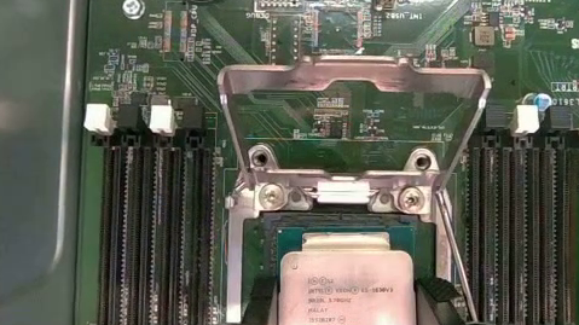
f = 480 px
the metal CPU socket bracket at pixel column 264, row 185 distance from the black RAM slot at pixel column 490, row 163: 0.077 metres
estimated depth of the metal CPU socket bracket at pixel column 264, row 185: 0.162 metres
